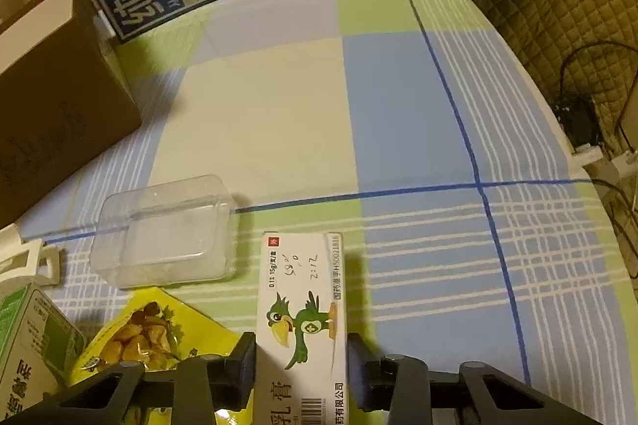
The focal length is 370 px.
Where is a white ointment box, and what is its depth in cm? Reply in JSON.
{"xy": [301, 307], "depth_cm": 14.0}
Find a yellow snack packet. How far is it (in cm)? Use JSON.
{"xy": [141, 336], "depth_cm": 17.9}
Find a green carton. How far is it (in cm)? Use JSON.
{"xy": [18, 355], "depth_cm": 13.9}
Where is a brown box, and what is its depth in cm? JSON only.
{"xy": [8, 126], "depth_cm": 19.5}
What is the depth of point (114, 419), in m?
0.061
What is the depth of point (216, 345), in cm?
17.8
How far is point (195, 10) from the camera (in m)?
0.359
